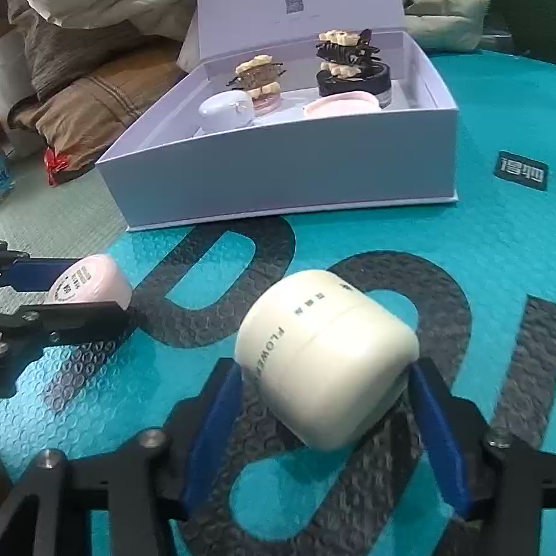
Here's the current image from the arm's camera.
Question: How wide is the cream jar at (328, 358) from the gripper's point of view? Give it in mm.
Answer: 57 millimeters.

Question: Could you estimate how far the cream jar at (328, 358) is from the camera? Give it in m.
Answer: 0.102 meters.

